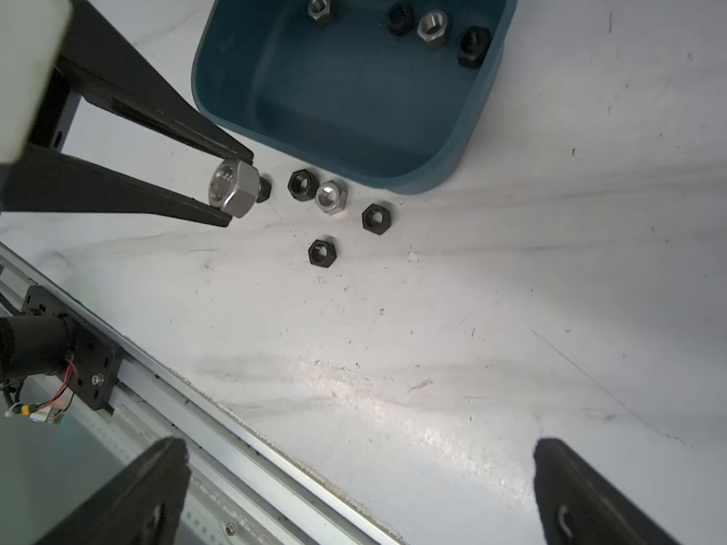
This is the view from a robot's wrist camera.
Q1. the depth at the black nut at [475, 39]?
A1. 10.5 inches.

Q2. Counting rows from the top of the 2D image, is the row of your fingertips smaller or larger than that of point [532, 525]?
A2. Smaller.

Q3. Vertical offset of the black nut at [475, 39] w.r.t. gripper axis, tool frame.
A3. Up: 4.0 inches.

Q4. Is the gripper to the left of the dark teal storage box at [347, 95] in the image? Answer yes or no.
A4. No.

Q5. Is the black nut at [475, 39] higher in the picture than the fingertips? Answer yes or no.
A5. Yes.

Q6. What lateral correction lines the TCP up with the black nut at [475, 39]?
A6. Right: 3.3 inches.

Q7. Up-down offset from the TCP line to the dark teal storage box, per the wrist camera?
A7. Up: 2.5 inches.

